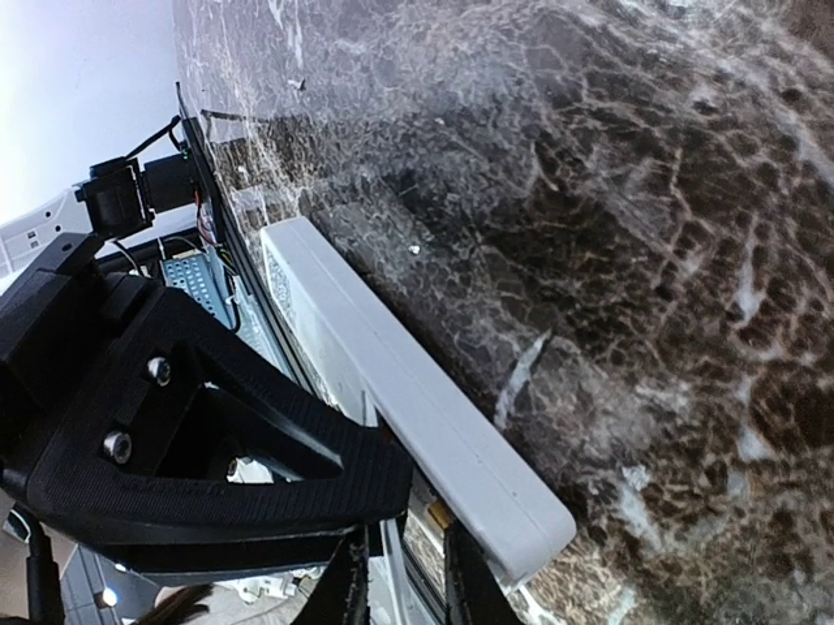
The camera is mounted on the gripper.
if the hand moves 5 cm straight ahead, does it still fall short of the remote seen at x=391, y=365
Return JSON.

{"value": false}

What side-to-side motion aligns the claw with the remote seen at x=391, y=365 in cm? Return JSON. Use signs: + is right.

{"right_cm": -0.4}

